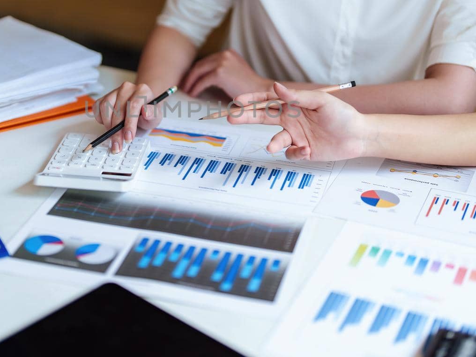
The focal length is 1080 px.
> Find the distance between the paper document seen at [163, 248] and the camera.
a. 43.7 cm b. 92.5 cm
b
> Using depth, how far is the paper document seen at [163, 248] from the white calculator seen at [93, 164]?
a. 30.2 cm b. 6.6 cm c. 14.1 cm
c
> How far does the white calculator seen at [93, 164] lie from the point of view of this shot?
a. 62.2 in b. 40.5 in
b
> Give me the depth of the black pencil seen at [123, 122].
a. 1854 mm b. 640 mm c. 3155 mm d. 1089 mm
d
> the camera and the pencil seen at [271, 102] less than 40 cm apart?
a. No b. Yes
a
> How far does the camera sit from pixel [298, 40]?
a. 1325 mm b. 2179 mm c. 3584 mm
a
